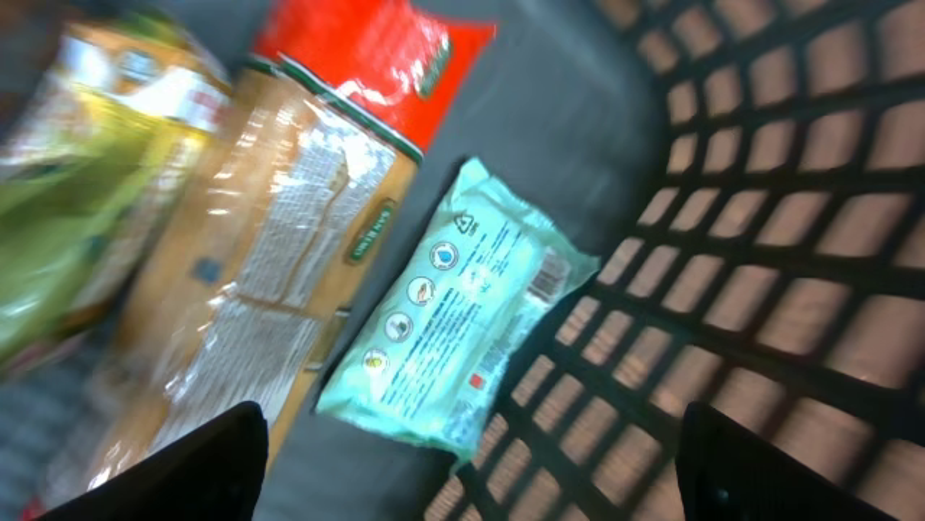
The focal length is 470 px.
Is the gripper pointing at the teal packet with an error of more than 5 centimetres?
(1) No (2) Yes
1

Quick one: in the image, is the teal packet down or up from the red-ended package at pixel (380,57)?
(1) down (2) up
1

I need the red-ended package lined up with the gripper without moving the gripper. Should I move it left or right, as it appears in the image?
(1) left (2) right
2

Moving forward 29 centimetres, would the gripper's fingertips go farther than the red-ended package?
(1) Yes (2) No
1

